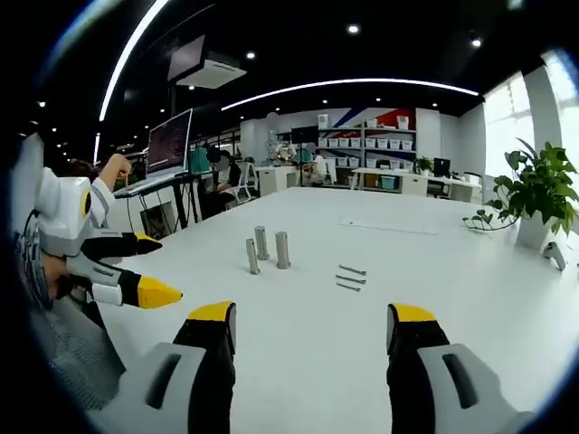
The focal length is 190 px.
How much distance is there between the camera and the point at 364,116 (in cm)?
417.6

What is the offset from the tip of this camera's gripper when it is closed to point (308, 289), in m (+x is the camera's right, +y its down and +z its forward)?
(0.007, 0.037, 0.138)

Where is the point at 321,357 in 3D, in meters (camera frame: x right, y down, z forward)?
(0.021, 0.138, 0.157)

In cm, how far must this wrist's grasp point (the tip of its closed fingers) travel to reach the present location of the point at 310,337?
8.8

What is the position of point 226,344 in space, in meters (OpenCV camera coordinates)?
(-0.031, 0.052, 0.063)

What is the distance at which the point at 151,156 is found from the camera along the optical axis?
1.999 ft

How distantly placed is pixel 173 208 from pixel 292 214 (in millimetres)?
1784

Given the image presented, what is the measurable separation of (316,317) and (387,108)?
5.21m

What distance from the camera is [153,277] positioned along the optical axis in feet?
0.90

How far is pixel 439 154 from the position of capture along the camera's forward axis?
372.9 cm

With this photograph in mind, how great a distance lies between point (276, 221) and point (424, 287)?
16.22 inches

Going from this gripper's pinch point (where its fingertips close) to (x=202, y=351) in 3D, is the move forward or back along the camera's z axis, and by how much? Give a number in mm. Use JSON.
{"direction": "back", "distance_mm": 74}

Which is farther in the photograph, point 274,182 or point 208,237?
point 274,182

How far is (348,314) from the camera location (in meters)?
0.21

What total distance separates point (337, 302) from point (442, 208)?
2.121ft

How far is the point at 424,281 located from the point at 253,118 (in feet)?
18.92

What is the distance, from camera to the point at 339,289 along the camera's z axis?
0.26 m

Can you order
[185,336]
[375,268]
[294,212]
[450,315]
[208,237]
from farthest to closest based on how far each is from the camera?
[294,212] > [208,237] > [375,268] > [450,315] > [185,336]

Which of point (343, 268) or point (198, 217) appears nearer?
point (343, 268)

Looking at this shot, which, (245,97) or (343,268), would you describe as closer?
(343,268)

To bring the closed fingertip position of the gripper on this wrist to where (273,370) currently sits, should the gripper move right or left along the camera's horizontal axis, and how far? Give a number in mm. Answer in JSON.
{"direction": "left", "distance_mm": 31}

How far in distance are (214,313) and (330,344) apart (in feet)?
0.48

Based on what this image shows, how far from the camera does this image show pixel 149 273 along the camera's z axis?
28.2 centimetres

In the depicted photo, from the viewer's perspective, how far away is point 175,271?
11.73 inches

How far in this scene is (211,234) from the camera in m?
0.46

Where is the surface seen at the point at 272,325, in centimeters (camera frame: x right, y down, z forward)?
(-3.4, 12.3, 20.2)

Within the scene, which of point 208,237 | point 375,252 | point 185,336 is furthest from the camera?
point 208,237
